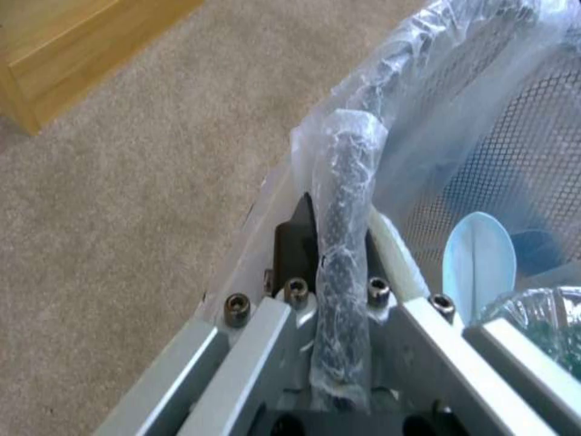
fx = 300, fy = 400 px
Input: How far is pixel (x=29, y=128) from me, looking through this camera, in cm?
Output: The distance from the camera to pixel (x=29, y=128) is 45.2 centimeters.
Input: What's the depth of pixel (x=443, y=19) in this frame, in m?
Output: The depth of pixel (x=443, y=19) is 0.122 meters.
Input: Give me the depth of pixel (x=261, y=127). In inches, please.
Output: The distance from the camera to pixel (x=261, y=127) is 21.6 inches.
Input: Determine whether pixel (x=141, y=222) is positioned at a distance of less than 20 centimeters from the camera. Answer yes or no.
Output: No.
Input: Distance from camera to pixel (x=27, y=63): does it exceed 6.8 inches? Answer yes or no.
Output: Yes.
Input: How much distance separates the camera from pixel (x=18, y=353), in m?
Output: In camera coordinates, pixel (x=18, y=353) has a depth of 0.333 meters.
